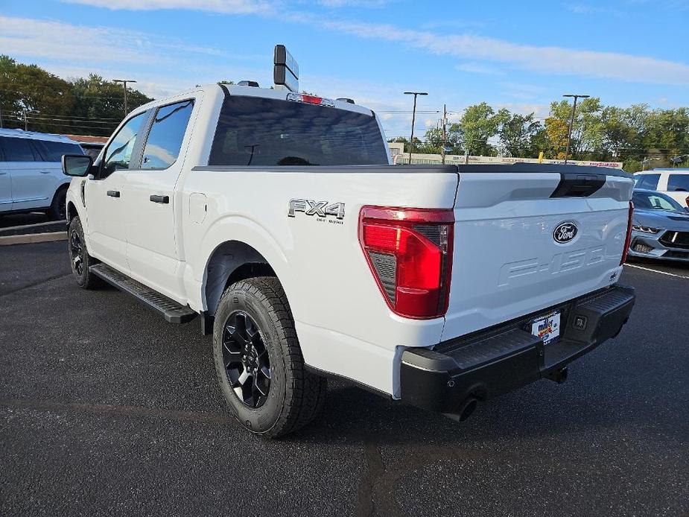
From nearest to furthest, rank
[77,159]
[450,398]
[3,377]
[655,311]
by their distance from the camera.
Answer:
1. [450,398]
2. [3,377]
3. [77,159]
4. [655,311]

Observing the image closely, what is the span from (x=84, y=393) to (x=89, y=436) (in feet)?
1.91

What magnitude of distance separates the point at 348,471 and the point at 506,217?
1454 millimetres

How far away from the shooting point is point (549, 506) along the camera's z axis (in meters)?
2.16

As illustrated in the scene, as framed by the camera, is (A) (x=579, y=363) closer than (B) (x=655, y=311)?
Yes

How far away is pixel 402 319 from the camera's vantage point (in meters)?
1.85

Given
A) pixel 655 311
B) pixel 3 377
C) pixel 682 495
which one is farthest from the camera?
pixel 655 311

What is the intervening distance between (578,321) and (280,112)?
242cm

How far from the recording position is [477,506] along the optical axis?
2158 millimetres

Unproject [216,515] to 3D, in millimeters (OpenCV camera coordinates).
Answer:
(-553, 1110, 2041)

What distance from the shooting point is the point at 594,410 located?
10.1 feet

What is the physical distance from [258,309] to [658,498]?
2.13m

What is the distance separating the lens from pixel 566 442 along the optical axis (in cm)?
271

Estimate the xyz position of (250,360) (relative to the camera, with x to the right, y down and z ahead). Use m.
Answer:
(-0.52, 0.57, 2.64)

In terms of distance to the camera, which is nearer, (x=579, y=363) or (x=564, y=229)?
(x=564, y=229)

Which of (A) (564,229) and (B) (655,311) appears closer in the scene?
(A) (564,229)

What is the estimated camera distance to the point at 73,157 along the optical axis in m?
4.44

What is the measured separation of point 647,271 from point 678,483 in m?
6.52

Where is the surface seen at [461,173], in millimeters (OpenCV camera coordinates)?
(447, -326, 1811)

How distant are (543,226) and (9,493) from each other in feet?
8.91

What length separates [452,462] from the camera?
2484mm

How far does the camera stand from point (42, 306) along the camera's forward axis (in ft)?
15.9

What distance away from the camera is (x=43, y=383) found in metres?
3.21
